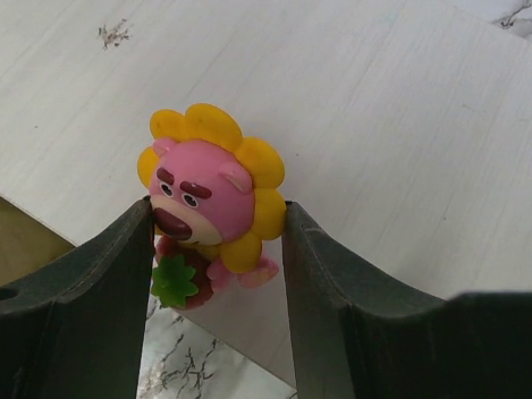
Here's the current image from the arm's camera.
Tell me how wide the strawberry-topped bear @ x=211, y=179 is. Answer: 3.9cm.
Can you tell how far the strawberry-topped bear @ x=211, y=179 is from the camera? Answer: 13.0cm.
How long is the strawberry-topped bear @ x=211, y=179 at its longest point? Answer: 6.0cm.
